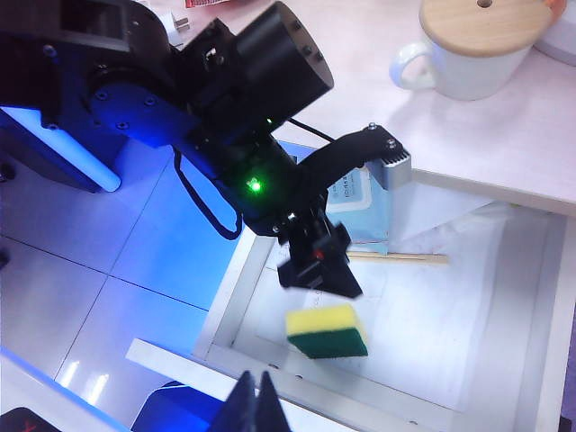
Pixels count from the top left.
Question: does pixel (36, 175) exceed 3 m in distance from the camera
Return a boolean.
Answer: False

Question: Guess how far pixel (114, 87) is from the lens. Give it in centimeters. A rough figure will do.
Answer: It's roughly 21 cm from the lens.

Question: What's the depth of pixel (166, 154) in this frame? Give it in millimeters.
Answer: The depth is 1372 mm.

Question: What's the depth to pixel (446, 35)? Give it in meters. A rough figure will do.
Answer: 0.34 m from the camera.

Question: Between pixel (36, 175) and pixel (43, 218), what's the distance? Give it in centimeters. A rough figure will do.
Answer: Best guess: 19 cm.

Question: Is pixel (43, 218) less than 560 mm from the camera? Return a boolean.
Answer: False

